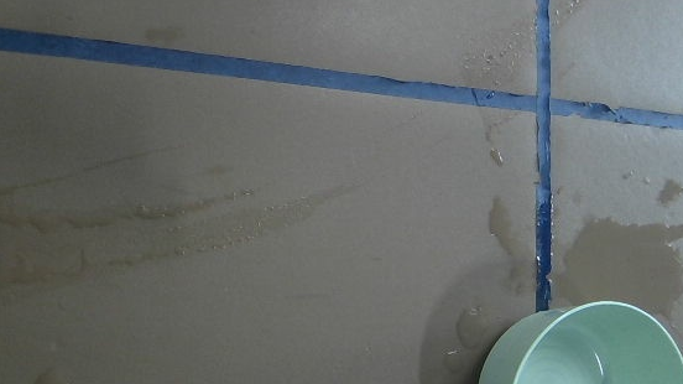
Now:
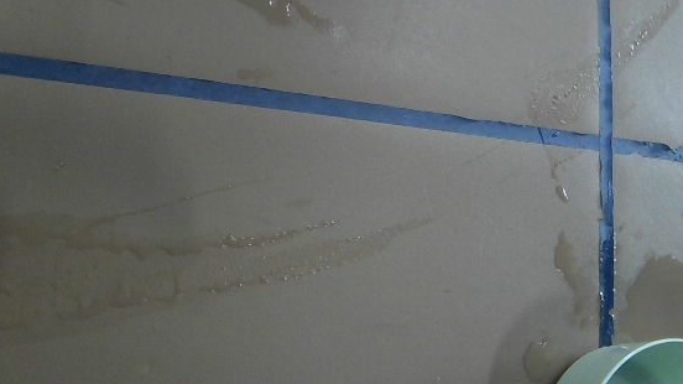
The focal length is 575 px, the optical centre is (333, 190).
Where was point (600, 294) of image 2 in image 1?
[537, 258]
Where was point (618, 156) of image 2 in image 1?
[555, 118]
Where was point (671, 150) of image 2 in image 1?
[611, 111]
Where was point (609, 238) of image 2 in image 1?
[546, 201]
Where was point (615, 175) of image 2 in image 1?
[553, 137]
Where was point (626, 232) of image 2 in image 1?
[564, 195]
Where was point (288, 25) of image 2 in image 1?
out of view
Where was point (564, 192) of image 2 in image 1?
[499, 155]
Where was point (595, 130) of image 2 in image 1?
[532, 91]
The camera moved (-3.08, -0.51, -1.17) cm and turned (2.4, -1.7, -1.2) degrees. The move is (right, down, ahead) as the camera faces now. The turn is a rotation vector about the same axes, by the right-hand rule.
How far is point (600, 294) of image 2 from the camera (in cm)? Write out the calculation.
In image 1: (537, 258)
Lens distortion: small
Corrected for the turn = (537, 258) rotated by (-2.4, 1.7, 1.2) degrees = (556, 288)
Shift in x = 556 - 600 = -44 px
Pixels from centre = 556 - 333 = 223 px
Depth = (focal length * move right - pixels from centre * move ahead) / shift = (575 * (-3.08) - 223 * (-1.17)) / (-44) = (-1771 - (-260.91)) / (-44) = -1510.09 / (-44) = 34.3 cm
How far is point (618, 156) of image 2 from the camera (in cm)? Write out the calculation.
In image 1: (555, 118)
Lens distortion: small
Corrected for the turn = (555, 118) rotated by (-2.4, 1.7, 1.2) degrees = (575, 147)
Shift in x = 575 - 618 = -43 px
Pixels from centre = 575 - 333 = 242 px
Depth = (focal length * move right - pixels from centre * move ahead) / shift = (575 * (-3.08) - 242 * (-1.17)) / (-43) = (-1771 - (-283.14)) / (-43) = -1487.86 / (-43) = 34.6 cm
